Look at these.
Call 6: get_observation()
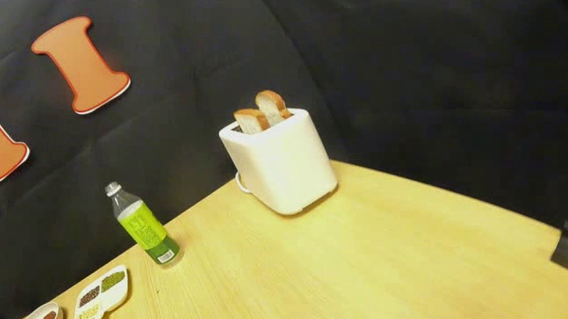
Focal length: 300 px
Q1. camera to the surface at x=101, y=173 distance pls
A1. 631 mm or so.

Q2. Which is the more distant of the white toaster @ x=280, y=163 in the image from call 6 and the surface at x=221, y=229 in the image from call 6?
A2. the surface at x=221, y=229 in the image from call 6

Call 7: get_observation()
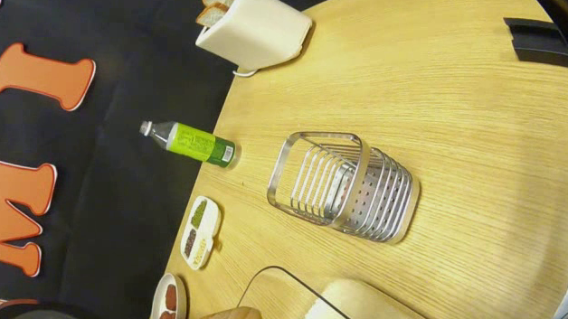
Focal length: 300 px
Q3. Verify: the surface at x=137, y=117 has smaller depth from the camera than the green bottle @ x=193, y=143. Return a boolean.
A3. False

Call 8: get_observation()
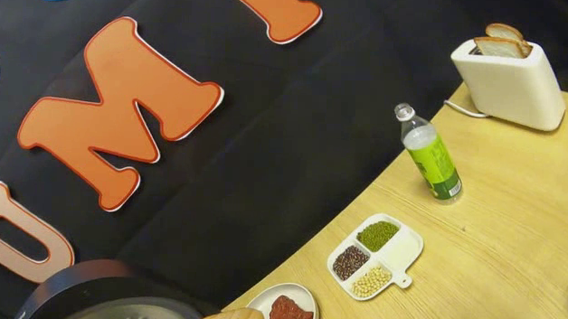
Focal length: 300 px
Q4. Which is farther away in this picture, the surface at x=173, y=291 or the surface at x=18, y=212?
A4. The farther one is the surface at x=18, y=212.

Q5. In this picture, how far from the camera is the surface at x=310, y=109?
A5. Roughly 631 mm from the viewpoint.

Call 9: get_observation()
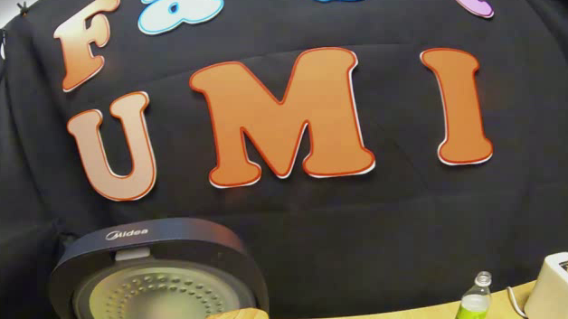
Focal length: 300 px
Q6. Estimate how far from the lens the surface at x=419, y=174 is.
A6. It's roughly 621 mm from the lens.

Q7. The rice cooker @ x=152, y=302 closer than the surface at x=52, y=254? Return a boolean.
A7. True

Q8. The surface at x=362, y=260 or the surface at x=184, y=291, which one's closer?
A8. the surface at x=184, y=291

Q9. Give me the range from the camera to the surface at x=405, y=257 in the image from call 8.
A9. Estimated at 437 mm.

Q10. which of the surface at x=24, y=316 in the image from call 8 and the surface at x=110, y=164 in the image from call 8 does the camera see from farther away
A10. That would be the surface at x=110, y=164 in the image from call 8.

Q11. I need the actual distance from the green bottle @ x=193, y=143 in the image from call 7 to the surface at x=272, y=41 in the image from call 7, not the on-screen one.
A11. Roughly 260 mm.

